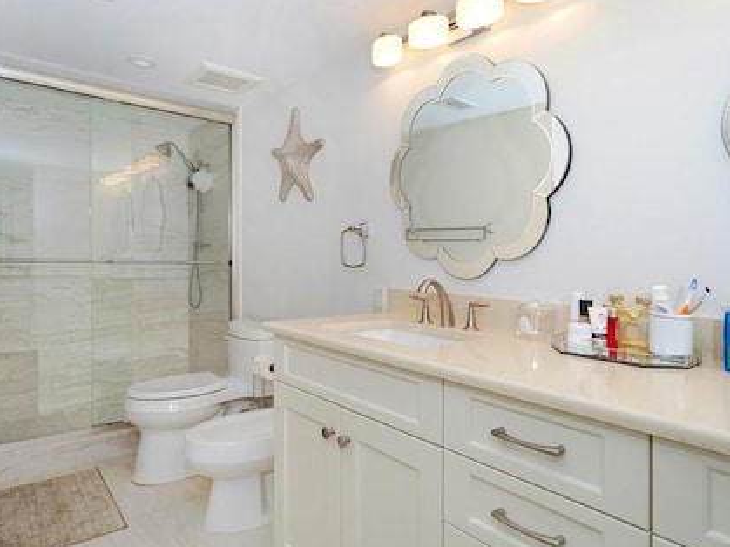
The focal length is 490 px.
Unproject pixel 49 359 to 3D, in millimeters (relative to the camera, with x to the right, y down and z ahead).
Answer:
(-1804, 490, 3040)

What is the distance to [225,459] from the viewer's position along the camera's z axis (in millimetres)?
2012

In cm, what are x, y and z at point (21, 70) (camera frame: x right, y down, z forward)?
(-173, -104, 262)

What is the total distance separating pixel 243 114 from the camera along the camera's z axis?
3212mm

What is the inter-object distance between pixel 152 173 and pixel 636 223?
9.67 ft

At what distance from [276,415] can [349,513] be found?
47 centimetres

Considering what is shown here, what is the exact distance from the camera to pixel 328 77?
2.52m

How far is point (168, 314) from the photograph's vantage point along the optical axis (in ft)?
11.0

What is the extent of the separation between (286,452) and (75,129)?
95.8 inches

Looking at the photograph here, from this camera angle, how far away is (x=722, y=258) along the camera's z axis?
116 centimetres

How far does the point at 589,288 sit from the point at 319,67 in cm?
176

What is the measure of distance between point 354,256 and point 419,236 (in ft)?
1.52

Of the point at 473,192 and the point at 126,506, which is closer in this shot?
the point at 473,192

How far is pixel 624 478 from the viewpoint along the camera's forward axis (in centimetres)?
80

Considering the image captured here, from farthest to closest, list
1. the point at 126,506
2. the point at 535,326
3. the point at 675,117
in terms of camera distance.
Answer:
the point at 126,506
the point at 535,326
the point at 675,117

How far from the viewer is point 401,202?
2112mm

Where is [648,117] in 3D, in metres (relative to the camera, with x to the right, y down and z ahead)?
(0.80, -0.44, 1.29)

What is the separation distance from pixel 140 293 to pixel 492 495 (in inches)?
112

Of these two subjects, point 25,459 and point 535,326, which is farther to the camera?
point 25,459

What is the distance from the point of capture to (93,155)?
3.10 m

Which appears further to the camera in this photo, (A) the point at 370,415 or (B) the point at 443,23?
(B) the point at 443,23

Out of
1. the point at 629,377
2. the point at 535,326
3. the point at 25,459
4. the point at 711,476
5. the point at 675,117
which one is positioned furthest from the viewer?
the point at 25,459

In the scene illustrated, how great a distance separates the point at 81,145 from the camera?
10.0 ft
